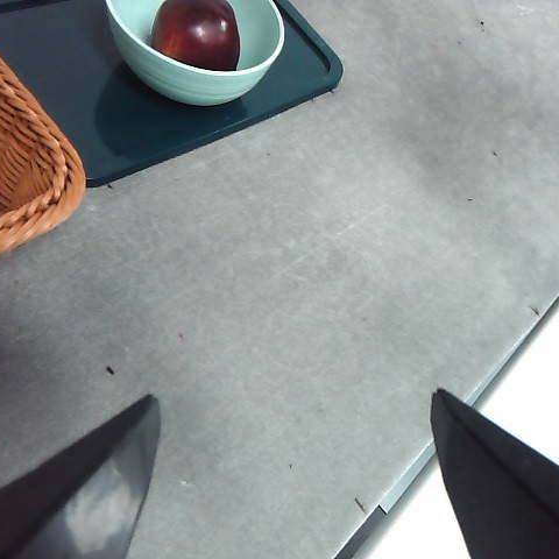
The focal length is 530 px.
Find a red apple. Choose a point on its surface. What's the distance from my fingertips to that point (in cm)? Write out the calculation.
Where the fingertips would meet: at (301, 407), depth ≈ 12.3 cm
Red apple: at (193, 32), depth ≈ 34.5 cm
Ahead = object depth − fingertip depth = 34.5 − 12.3 = 22.2 cm
Right of the fingertips ≈ -6.8 cm
Down from the fingertips ≈ -19.1 cm
Total distance = √(ahead² + right² + down²) = √(22.2² + (-6.8)² + (-19.1)²) = 30.1 cm
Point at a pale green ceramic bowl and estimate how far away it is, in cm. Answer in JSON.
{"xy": [186, 84], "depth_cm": 34.7}
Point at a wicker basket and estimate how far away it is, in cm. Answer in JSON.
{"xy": [0, 179], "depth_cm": 29.3}
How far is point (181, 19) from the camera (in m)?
0.344
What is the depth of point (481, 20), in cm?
59.8
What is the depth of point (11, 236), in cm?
24.0
